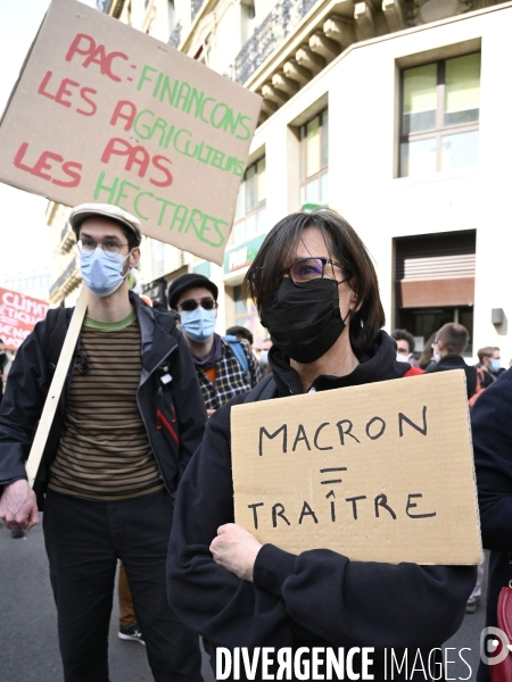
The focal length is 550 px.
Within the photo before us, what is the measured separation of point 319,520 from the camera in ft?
3.85

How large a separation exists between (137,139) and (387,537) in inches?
80.1

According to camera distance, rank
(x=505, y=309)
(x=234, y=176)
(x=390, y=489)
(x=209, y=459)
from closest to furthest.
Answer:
(x=390, y=489), (x=209, y=459), (x=234, y=176), (x=505, y=309)

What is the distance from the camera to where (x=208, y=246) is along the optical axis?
8.44 ft

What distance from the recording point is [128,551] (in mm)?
2141

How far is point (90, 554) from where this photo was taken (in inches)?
83.7

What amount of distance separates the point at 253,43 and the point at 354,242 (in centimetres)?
1484

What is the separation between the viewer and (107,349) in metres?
2.22

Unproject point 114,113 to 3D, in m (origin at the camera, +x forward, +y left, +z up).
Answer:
(2.43, 0.63, 1.01)

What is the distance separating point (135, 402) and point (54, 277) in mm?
54589

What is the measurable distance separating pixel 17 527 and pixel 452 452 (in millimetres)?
1538

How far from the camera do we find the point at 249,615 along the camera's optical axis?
1.19m

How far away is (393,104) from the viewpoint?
10.6 metres

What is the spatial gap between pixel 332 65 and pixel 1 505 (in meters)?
11.8

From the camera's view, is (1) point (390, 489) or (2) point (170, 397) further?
(2) point (170, 397)

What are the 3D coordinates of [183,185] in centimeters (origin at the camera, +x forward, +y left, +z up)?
(254, 33, 72)

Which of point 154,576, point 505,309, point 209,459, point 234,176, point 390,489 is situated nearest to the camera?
point 390,489

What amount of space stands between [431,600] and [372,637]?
0.44 ft

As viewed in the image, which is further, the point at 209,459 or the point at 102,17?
the point at 102,17

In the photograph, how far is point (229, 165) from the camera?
8.69 ft

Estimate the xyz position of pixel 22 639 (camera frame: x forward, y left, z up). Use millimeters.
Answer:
(3260, 1387, -1771)

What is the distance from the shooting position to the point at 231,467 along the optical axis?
53.3 inches

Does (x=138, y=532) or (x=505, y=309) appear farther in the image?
(x=505, y=309)
